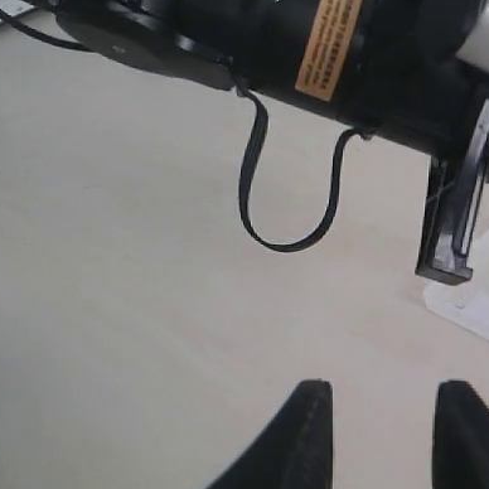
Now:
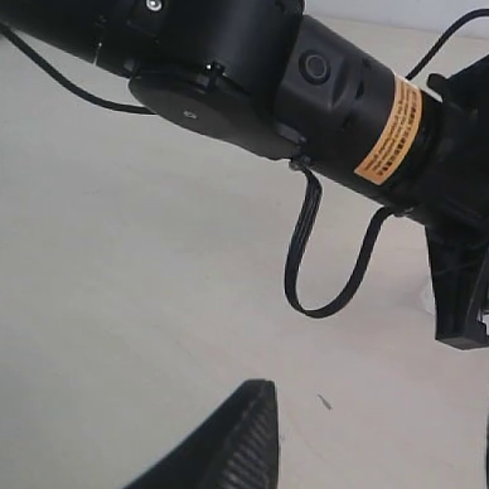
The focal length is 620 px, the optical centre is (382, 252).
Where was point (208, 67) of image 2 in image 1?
moved
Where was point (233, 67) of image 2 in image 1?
moved
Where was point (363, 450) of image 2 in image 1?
[371, 442]
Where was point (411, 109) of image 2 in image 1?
moved
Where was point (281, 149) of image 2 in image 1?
moved
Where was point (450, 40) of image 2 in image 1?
hidden
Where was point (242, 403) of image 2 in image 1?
on the gripper
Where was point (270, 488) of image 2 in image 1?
on the gripper
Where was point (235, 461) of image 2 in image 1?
on the gripper
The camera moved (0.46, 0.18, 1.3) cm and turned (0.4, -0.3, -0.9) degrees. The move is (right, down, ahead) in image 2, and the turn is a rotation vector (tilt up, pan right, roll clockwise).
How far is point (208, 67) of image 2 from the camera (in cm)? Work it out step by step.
Match in image 1: it moved, so can't triangulate
Depth ≈ 20.9 cm
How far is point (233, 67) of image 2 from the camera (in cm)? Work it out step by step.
Match in image 1: it moved, so can't triangulate
Depth ≈ 21.2 cm
